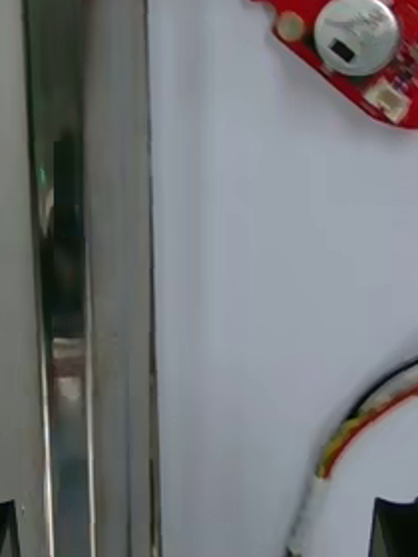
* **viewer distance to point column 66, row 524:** 19.0 centimeters
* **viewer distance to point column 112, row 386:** 18.8 centimeters
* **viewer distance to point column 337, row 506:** 21.9 centimeters
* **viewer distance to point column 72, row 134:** 15.4 centimeters
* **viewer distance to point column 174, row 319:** 20.0 centimeters
